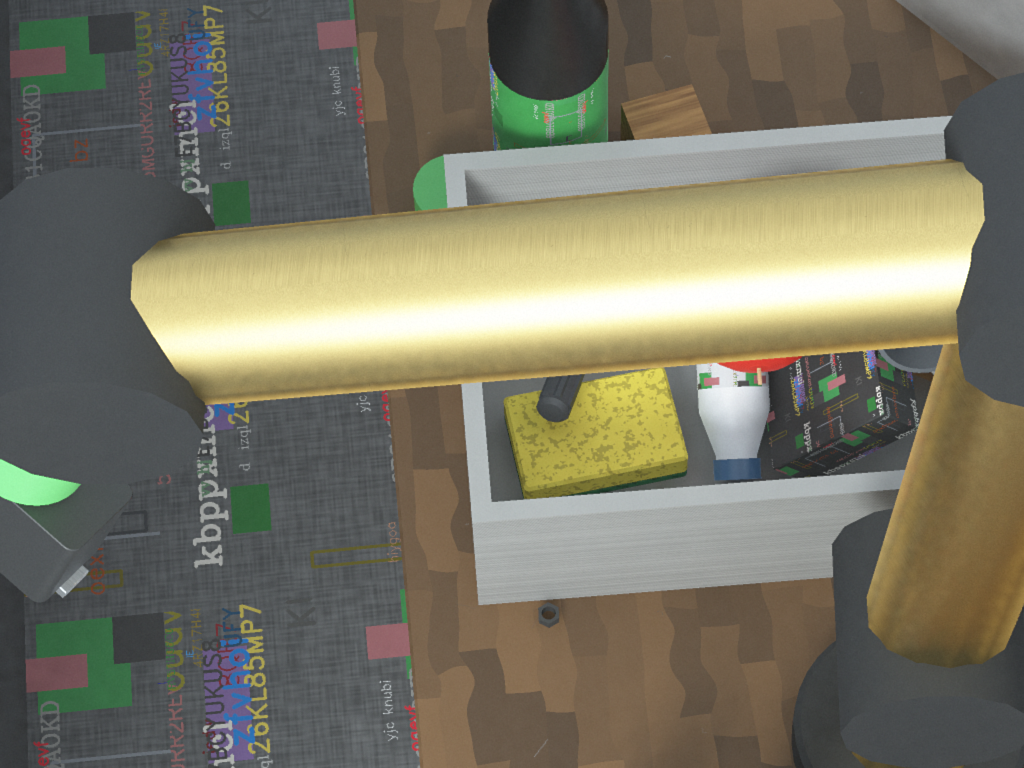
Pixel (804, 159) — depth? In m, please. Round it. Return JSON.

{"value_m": 2.1}

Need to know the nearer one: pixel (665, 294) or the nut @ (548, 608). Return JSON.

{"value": "pixel (665, 294)"}

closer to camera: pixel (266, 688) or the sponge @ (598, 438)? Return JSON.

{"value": "sponge @ (598, 438)"}

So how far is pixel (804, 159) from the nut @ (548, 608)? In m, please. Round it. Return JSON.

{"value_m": 0.3}

